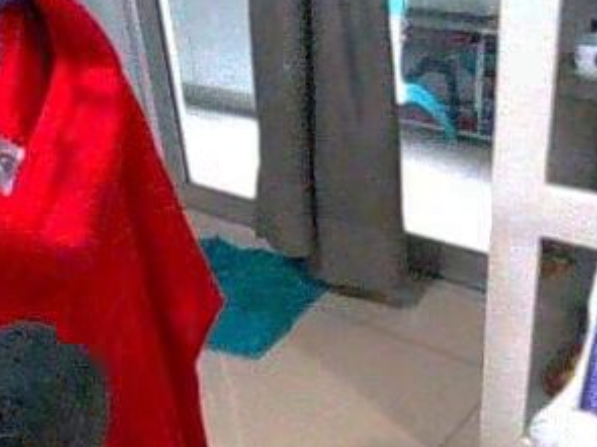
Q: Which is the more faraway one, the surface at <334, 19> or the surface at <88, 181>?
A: the surface at <334, 19>
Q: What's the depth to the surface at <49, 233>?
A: 308 millimeters
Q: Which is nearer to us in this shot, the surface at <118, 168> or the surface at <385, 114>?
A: the surface at <118, 168>
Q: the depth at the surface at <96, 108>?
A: 353 millimeters
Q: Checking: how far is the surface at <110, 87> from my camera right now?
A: 358 millimeters
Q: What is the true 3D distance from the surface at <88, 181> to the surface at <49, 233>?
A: 31 millimeters
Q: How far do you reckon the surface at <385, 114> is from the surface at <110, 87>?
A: 1032 millimeters
